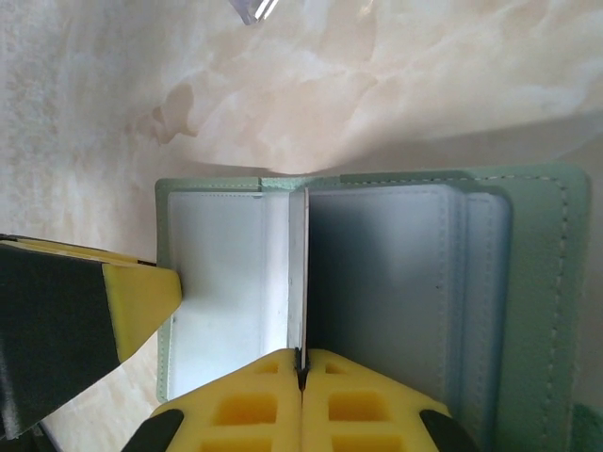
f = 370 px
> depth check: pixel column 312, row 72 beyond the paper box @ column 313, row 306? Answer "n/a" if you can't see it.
n/a
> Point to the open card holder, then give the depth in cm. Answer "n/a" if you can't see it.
column 542, row 282, 8 centimetres
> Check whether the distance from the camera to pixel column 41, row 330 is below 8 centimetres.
No.
